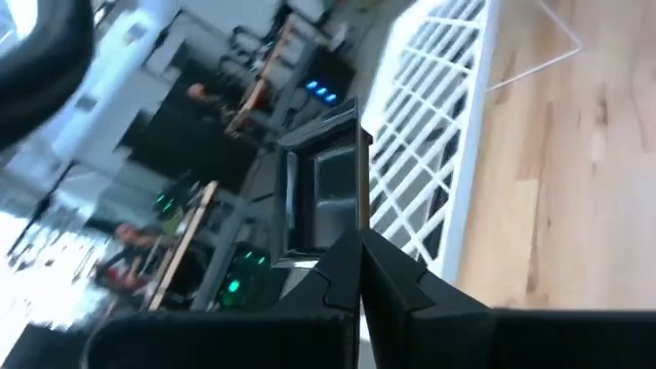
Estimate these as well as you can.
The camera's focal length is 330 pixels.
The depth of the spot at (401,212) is 230 mm.
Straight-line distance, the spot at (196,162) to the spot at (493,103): 3173 mm.
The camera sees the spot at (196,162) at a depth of 3211 mm.
